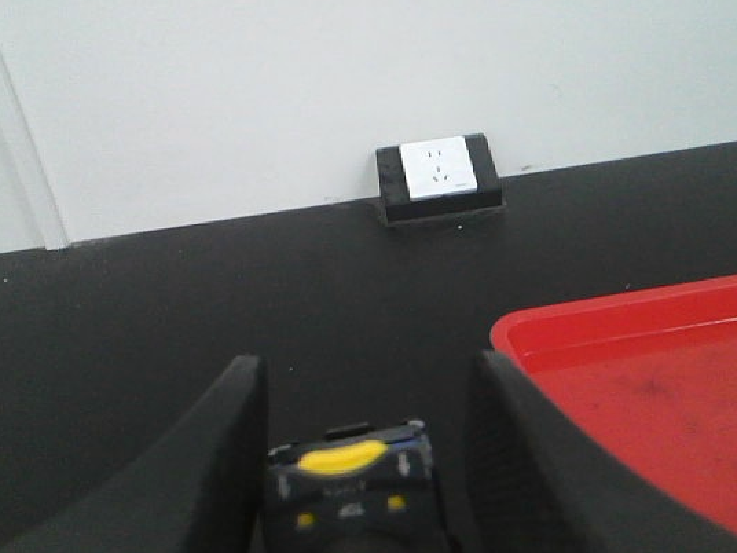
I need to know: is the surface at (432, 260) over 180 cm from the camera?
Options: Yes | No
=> No
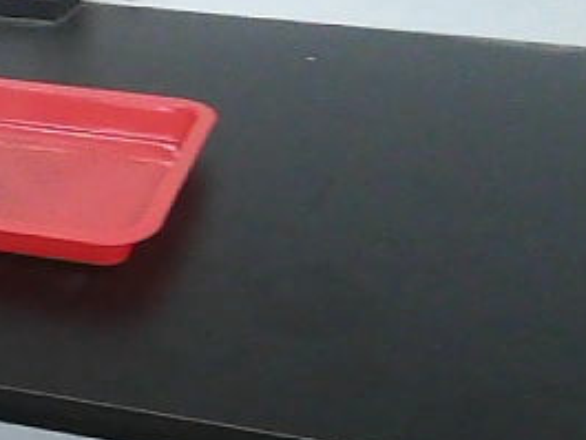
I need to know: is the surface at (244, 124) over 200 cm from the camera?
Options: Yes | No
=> No
